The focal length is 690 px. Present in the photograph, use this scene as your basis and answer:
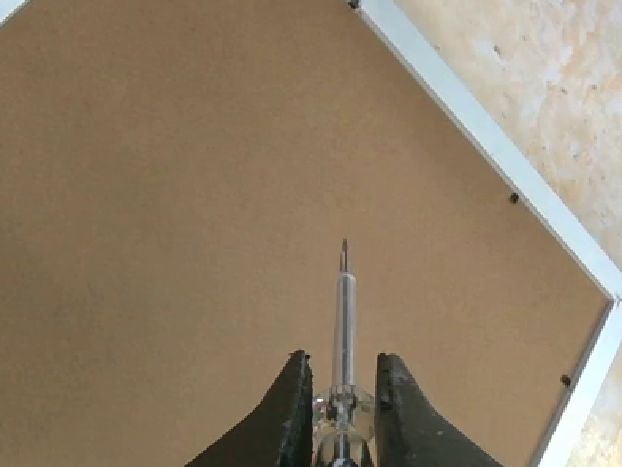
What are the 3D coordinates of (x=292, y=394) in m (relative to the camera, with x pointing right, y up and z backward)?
(-0.003, -0.028, -0.118)

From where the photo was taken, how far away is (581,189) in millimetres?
414

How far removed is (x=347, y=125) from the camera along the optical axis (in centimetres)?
33.7

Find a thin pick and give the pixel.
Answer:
(344, 299)

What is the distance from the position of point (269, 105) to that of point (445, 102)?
105 millimetres

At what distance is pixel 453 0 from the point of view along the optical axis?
15.10 inches

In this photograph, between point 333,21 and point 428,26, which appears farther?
point 428,26

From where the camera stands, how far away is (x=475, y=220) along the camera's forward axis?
36.9 centimetres

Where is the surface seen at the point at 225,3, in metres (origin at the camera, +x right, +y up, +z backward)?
(-0.037, 0.101, -0.313)

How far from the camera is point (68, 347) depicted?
0.867ft

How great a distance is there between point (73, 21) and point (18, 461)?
170mm

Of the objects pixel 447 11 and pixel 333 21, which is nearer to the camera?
pixel 333 21

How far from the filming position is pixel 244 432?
0.100 m

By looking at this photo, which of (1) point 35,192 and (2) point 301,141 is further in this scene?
(2) point 301,141

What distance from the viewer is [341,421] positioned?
0.125 metres

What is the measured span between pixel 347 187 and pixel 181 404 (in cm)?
12.7

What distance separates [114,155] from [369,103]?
12.9 centimetres

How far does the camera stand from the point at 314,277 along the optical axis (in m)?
0.318
